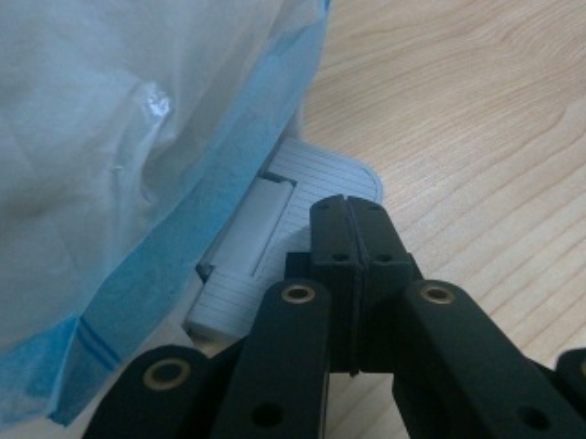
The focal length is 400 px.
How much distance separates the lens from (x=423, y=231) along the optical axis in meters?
0.129

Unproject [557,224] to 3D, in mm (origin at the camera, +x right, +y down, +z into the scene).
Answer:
(87, 2, 126)

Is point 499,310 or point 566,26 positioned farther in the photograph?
point 566,26

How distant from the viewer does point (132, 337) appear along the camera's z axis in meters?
0.061

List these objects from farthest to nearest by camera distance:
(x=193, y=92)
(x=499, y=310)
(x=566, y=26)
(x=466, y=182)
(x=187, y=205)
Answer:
1. (x=566, y=26)
2. (x=466, y=182)
3. (x=499, y=310)
4. (x=187, y=205)
5. (x=193, y=92)

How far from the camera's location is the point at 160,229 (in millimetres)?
73

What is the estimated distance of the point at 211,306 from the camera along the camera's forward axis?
0.098 metres

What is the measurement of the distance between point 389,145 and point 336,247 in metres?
0.084

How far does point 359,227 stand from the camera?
3.47 inches

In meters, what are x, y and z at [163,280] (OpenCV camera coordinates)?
(-0.024, 0.012, 0.076)

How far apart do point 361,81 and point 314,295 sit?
131 millimetres

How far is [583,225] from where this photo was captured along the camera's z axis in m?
0.125

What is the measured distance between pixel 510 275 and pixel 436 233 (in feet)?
0.082

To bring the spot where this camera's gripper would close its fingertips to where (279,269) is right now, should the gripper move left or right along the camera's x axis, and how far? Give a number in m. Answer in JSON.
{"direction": "left", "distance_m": 0.018}

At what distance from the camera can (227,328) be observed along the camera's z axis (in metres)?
0.091

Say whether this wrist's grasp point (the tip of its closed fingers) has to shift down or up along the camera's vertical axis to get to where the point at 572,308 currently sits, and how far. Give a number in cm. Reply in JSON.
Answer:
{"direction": "down", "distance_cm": 1.8}

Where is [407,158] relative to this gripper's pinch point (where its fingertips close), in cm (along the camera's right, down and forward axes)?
(2.9, -3.1, 3.5)

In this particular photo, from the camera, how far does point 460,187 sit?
0.138 m

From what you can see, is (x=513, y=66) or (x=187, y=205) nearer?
(x=187, y=205)

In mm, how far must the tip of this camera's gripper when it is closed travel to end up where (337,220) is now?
23

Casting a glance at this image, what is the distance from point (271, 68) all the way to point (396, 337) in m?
0.067

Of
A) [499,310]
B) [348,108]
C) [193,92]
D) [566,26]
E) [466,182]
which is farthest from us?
[566,26]

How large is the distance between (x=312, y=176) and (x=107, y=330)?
82mm

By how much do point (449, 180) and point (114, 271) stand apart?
0.117m

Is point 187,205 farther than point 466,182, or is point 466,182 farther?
point 466,182

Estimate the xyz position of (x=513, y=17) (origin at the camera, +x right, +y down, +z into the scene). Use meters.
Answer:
(0.112, -0.102, 0.195)

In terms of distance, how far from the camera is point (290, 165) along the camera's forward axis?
132 mm
